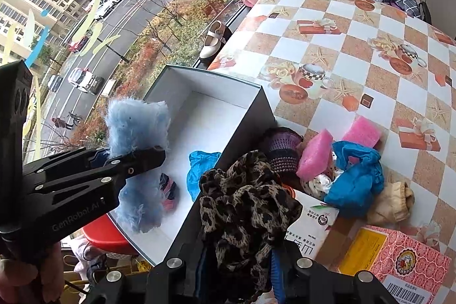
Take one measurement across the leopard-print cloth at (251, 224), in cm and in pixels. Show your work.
Actual size: about 5.1 cm
Endpoints: (206, 243), (300, 204)
Size in the image = sqrt((300 - 206)^2 + (243 - 204)^2) = 102 px
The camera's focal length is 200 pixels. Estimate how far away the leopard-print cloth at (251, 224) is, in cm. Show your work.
Depth = focal length * actual size / size in the image = 200 * 5.1 / 102 = 10.0 cm
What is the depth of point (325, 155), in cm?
24.0
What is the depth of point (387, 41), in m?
0.28
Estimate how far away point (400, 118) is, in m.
0.26
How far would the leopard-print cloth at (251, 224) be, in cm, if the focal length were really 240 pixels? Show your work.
Depth = focal length * actual size / size in the image = 240 * 5.1 / 102 = 12.0 cm
